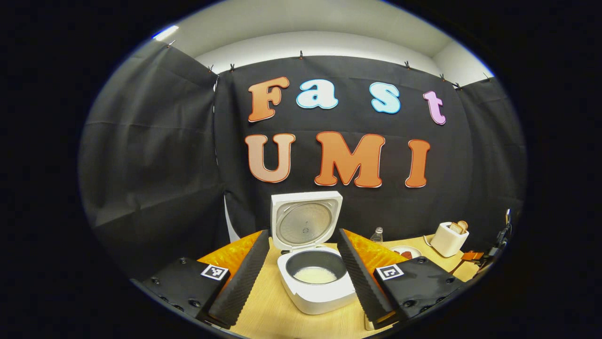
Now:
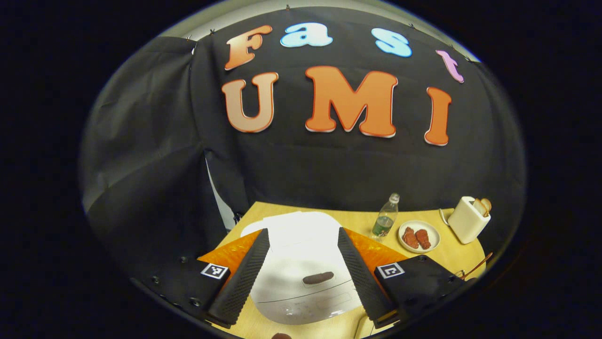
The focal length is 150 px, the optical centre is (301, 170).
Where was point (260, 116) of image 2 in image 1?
[278, 170]
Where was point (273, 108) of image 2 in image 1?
[290, 165]
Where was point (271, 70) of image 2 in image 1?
[289, 131]
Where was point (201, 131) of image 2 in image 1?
[222, 173]
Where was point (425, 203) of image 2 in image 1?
[410, 233]
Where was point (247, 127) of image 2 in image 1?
[266, 178]
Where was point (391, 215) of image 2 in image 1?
[378, 242]
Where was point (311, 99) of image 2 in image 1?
[319, 160]
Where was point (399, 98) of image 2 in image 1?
[385, 155]
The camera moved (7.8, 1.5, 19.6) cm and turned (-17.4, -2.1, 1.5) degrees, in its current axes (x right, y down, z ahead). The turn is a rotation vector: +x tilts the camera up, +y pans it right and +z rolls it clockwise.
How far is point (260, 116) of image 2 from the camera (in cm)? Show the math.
Same point in image 1: (278, 170)
Lens distortion: too large to triangulate
Depth by eye ≈ 59.9 cm
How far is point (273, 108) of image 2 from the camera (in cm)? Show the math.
Same point in image 1: (290, 165)
Lens distortion: too large to triangulate
Depth by eye ≈ 56.6 cm
